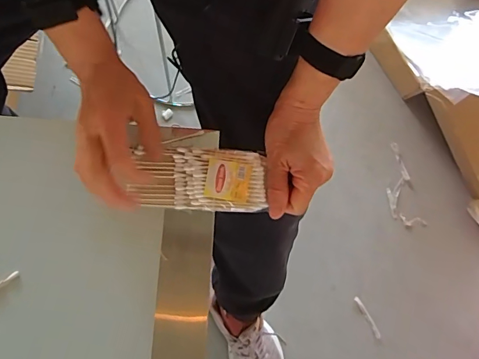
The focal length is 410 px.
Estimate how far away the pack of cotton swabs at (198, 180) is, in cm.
41.5
